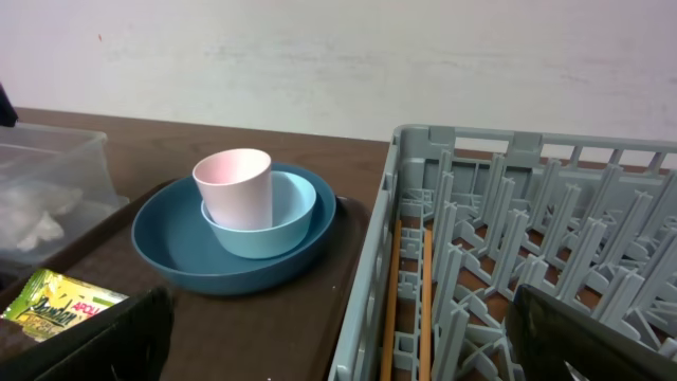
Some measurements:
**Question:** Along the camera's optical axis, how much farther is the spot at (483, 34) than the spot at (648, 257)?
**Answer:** 17.5 centimetres more distance.

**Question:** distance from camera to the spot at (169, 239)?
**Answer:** 35.9 centimetres, roughly.

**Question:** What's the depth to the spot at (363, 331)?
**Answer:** It's roughly 17.2 centimetres from the lens.

